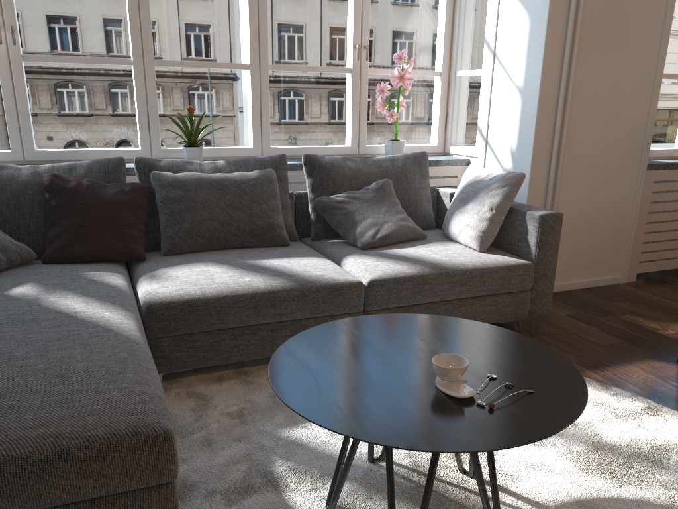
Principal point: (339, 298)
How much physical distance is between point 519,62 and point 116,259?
8.39 feet

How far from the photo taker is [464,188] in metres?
3.24

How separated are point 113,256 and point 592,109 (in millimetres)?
2875

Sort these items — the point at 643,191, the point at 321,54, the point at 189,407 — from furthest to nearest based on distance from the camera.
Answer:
1. the point at 321,54
2. the point at 643,191
3. the point at 189,407

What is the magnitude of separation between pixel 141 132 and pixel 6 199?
1.00 m

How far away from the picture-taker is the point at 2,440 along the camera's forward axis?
52.2 inches

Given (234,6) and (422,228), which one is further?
(234,6)

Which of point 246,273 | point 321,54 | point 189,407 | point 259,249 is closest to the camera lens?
point 189,407

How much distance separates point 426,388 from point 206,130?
5622cm

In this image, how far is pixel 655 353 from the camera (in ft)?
9.54

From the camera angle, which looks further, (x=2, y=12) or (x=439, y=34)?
(x=439, y=34)

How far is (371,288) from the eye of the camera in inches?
104

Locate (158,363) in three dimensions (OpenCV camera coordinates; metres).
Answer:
(-0.73, 0.26, 2.36)

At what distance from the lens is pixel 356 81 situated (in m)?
3.90

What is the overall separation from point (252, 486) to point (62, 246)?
1544 mm

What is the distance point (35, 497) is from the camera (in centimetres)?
132

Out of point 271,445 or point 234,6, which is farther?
point 234,6

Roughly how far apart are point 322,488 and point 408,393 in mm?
567

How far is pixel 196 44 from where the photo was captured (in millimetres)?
51995

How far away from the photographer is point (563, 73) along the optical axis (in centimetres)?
336

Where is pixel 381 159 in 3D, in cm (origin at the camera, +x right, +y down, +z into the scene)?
(25, -84, 352)

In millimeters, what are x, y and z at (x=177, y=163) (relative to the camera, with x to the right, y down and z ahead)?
(-849, -711, 3082)

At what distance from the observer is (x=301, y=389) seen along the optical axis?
1467 mm
